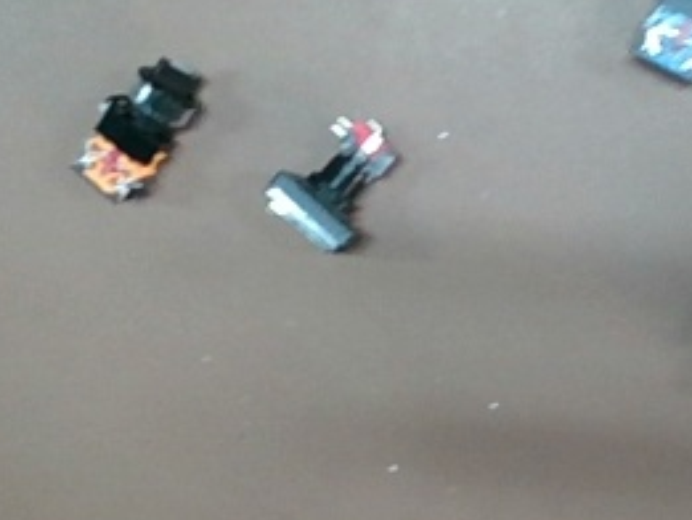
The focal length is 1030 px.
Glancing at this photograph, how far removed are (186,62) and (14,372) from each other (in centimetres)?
21.3

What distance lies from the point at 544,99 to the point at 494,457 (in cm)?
19.3

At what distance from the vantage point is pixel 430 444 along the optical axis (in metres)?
0.562

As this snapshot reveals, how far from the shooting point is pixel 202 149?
1.858ft

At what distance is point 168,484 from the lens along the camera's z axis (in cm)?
60.2

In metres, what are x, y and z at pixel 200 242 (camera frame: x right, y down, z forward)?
(-0.080, -0.009, 0.575)

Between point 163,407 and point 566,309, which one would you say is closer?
point 566,309

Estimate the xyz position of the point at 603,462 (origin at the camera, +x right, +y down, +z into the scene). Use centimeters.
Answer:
(13.8, 10.9, 54.2)

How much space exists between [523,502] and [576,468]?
0.035 m

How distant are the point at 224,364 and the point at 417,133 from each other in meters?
0.170

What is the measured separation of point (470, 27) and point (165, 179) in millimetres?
185

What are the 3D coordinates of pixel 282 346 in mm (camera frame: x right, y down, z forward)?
(-35, 49, 573)

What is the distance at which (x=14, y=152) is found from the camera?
0.592 meters

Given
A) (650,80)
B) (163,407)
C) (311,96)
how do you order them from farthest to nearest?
1. (163,407)
2. (311,96)
3. (650,80)

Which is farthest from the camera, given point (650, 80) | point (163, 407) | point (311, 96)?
point (163, 407)

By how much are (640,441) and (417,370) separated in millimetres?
125

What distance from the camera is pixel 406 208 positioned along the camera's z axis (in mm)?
546

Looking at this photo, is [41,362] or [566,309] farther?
[41,362]

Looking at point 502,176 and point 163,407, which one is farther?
point 163,407

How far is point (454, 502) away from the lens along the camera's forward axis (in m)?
0.564

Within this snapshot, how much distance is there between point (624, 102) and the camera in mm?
514

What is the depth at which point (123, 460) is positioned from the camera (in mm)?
606

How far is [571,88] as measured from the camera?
519mm
